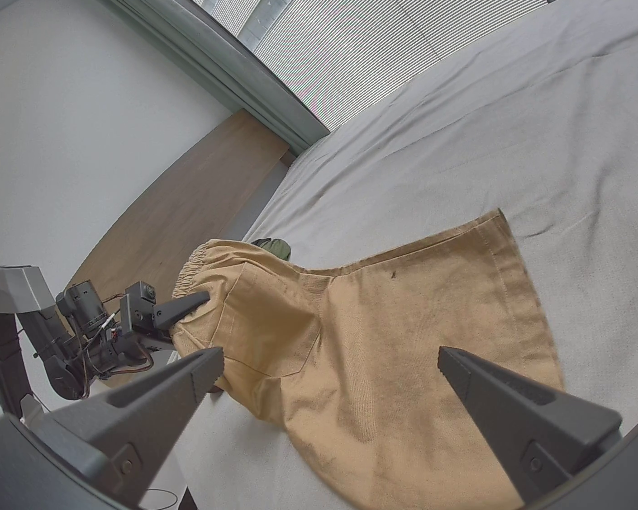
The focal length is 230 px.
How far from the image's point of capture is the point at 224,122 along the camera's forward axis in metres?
1.138

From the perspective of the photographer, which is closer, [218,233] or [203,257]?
[203,257]

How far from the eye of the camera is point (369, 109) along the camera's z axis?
932 millimetres

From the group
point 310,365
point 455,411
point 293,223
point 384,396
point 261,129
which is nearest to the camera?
point 455,411

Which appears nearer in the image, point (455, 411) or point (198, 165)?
point (455, 411)

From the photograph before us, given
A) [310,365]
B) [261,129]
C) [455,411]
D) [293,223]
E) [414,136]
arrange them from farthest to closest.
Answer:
[261,129] → [293,223] → [414,136] → [310,365] → [455,411]

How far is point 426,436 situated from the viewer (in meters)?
0.152

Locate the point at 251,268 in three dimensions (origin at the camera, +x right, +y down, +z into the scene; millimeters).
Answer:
(-84, 17, 286)

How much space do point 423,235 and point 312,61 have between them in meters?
1.214

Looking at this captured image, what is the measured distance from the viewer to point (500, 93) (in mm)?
299

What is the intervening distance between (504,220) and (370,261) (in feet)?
0.571

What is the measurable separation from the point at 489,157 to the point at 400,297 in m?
0.228

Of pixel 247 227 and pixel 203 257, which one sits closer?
pixel 203 257

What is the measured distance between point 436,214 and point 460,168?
0.088m

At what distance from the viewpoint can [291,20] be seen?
82.7cm

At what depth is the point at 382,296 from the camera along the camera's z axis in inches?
10.61

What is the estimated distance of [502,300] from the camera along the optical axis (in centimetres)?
16.5

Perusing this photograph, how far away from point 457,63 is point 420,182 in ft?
2.017

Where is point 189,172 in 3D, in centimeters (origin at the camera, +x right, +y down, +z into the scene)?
(-61.6, -37.8, 98.3)

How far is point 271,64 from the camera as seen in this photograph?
1053mm

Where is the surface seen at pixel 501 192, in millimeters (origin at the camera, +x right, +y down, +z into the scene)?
(208, -67, 217)

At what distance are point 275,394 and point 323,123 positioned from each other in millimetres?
1373

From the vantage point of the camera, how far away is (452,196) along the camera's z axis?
27.5 centimetres
